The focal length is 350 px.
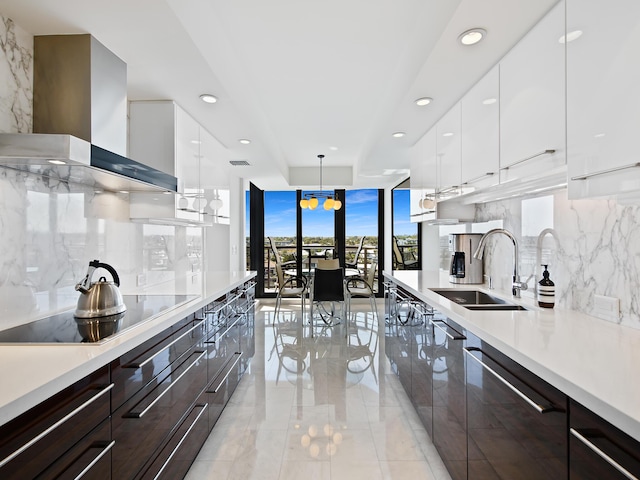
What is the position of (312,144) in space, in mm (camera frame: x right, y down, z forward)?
(-104, -1319, 4797)

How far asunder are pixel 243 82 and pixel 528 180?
7.30ft

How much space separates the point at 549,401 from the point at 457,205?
222 centimetres

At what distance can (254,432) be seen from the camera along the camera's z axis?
7.38 ft

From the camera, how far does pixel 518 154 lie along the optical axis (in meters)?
1.63

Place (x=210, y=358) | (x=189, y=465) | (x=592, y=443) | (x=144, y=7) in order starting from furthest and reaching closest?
(x=210, y=358)
(x=189, y=465)
(x=144, y=7)
(x=592, y=443)

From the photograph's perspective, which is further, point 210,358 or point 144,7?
point 210,358

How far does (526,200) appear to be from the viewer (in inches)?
87.0

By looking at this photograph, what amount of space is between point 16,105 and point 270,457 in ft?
7.28

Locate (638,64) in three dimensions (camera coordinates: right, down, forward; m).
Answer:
(0.92, -0.51, 1.00)

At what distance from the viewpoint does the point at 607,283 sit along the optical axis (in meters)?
1.51

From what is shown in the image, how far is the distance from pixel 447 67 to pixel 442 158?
861 mm

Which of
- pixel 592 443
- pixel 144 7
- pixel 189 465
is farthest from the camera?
pixel 189 465

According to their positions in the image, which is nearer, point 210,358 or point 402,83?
point 210,358

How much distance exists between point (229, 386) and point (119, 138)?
1824 mm

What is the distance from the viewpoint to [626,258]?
140 centimetres

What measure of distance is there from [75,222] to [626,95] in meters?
2.52

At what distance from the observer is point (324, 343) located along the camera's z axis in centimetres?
415

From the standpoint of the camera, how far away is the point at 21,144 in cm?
124

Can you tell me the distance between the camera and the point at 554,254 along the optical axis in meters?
1.90

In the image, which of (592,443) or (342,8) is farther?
(342,8)

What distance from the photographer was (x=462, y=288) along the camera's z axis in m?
2.58

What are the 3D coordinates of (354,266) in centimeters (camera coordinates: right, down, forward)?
(69, 53, 691)
